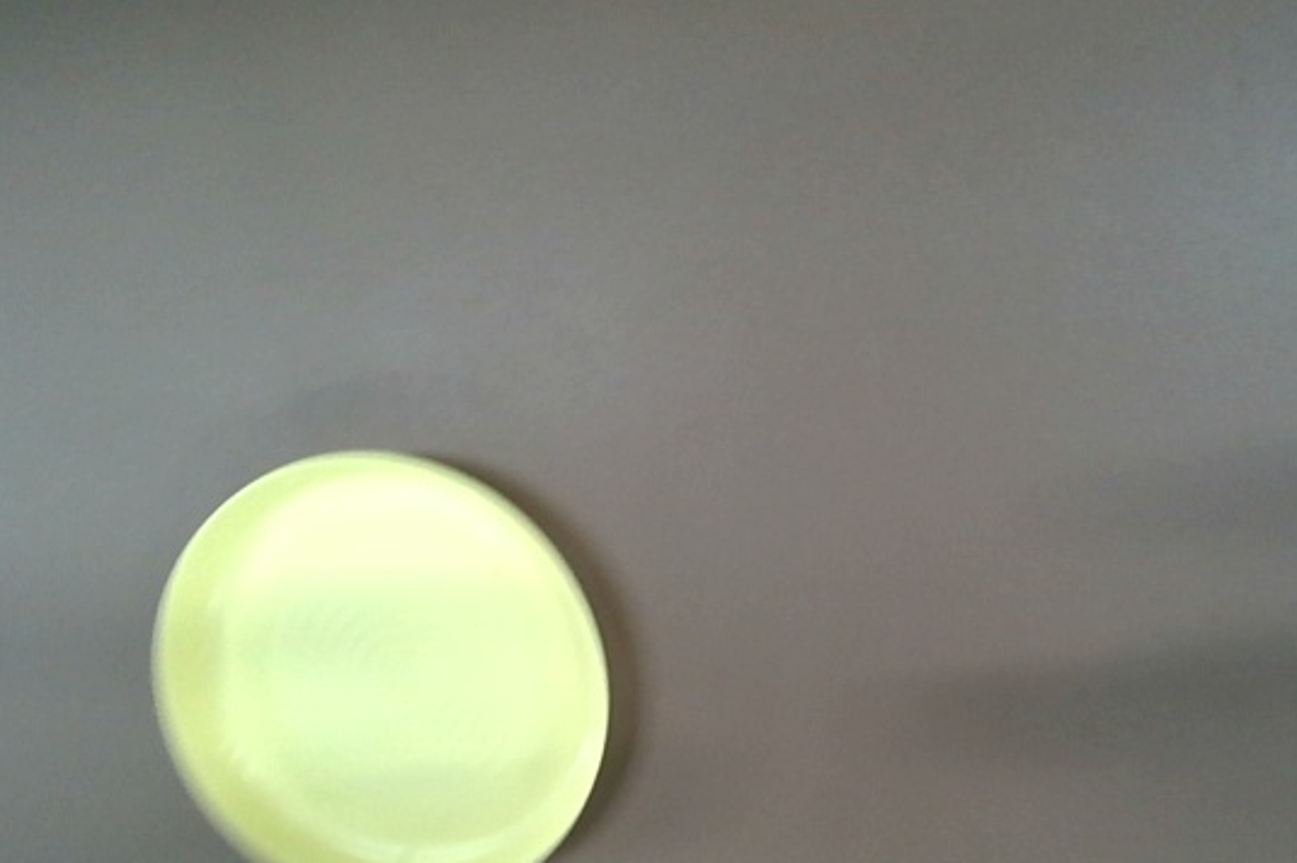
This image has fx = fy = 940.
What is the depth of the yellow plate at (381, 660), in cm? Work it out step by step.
Actual size ≈ 18.4 cm
Opposite edges: (157, 631), (605, 726)
Apparent size = √((605 - 157)² + (726 - 631)²) = 458 px
Depth = focal length × actual size / apparent size = 940 × 18.4 / 458 = 37.8 cm
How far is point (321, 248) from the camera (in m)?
0.353
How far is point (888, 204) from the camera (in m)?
0.326
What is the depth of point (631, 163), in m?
0.334
